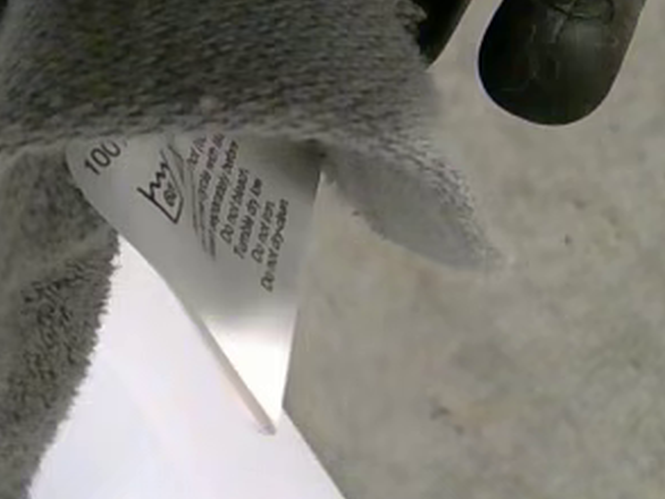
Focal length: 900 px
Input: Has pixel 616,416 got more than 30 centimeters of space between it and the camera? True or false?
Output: True
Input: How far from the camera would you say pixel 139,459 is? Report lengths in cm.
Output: The camera is 58.8 centimeters from pixel 139,459.
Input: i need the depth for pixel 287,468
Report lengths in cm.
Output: Pixel 287,468 sits about 70.1 centimeters away.
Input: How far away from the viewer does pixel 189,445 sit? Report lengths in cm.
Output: Its depth is about 63.1 centimeters.
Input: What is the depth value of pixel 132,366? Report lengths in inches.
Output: The camera is 24.6 inches from pixel 132,366.
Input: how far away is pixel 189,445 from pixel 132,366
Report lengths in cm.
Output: 6.7 centimeters or so.
